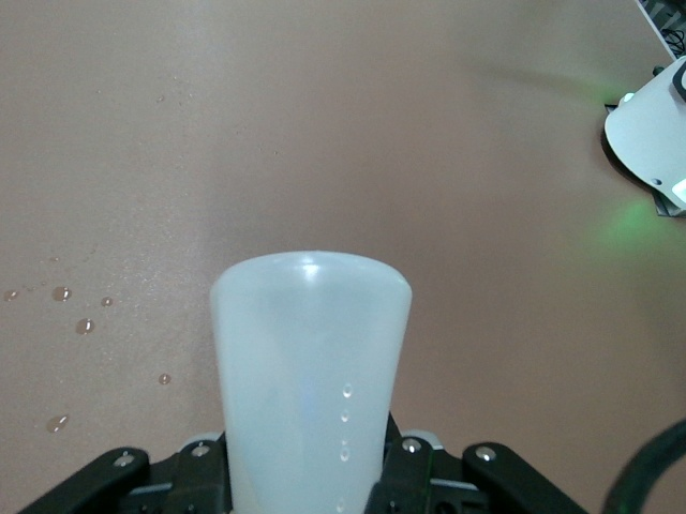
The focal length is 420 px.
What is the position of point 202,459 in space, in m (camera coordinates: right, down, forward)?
(-0.039, 0.054, 0.111)

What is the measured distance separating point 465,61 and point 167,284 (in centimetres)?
46.6

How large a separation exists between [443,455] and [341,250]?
26.1cm

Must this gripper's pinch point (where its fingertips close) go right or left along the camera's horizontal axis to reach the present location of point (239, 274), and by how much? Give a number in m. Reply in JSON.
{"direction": "left", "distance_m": 0.027}

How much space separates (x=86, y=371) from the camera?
27.7 centimetres

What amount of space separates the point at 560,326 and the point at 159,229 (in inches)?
14.45

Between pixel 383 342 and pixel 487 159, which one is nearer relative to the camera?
pixel 383 342

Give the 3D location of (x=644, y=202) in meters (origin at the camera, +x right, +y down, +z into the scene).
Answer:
(0.364, -0.068, 0.500)

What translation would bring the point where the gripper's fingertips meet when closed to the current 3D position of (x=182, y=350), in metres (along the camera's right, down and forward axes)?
(-0.107, 0.007, 0.134)

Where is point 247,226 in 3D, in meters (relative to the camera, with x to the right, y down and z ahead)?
(-0.085, -0.028, 0.356)

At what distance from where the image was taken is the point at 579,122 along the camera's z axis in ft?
1.783

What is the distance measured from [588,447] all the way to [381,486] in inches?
13.00

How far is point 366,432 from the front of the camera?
0.109 metres

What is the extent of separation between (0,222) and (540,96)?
603 millimetres

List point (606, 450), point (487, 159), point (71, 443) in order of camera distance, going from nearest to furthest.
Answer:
1. point (71, 443)
2. point (606, 450)
3. point (487, 159)

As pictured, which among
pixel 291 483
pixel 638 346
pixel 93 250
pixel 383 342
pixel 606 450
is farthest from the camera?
pixel 638 346

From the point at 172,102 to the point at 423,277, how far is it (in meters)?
0.293

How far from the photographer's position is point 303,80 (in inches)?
17.92

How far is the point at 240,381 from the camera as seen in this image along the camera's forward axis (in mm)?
119

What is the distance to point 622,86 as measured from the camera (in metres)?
0.612

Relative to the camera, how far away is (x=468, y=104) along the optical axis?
505 mm

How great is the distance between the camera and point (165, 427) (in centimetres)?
27.3

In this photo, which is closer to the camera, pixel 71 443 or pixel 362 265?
pixel 362 265

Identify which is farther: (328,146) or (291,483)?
(328,146)

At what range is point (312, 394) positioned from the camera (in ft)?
0.367

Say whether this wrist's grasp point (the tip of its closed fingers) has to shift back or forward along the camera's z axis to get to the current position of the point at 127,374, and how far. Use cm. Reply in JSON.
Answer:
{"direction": "forward", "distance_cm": 11.9}

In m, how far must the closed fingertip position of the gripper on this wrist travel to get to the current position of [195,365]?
0.164
